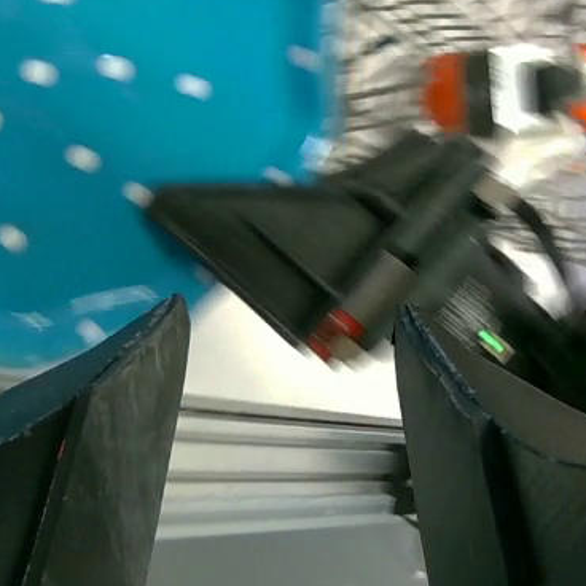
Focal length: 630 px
how much further forward from fingertips to the plate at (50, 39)
Round it. 4 in
Operator check: the plate left or right of TCP? left
